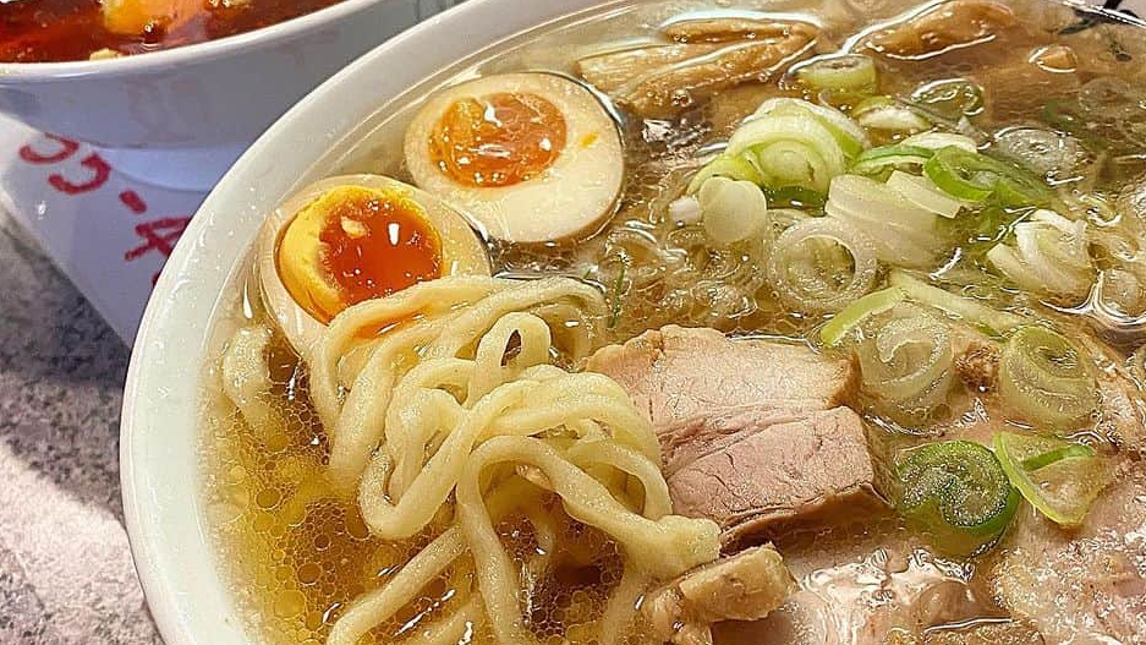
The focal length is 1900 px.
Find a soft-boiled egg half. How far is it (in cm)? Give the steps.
Location: (356, 249)
Opposite edges: (256, 274), (467, 222)
Apparent span = √((467 − 256)² + (274 − 222)²) = 217 px
Physical span ≈ 4.4 cm
Distance from the camera = focal length × physical span / apparent span = 1900 × 4.4 / 217 = 38.5 cm
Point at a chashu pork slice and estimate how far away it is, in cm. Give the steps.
Location: (749, 426)
Opposite edges: (601, 349), (872, 499)
Apparent span = √((872 − 601)² + (499 − 349)²) = 310 px
Physical span ≈ 5.7 cm
Distance from the camera = focal length × physical span / apparent span = 1900 × 5.7 / 310 = 34.9 cm
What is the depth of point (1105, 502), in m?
0.33
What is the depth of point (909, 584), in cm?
33.1
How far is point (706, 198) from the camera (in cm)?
38.7
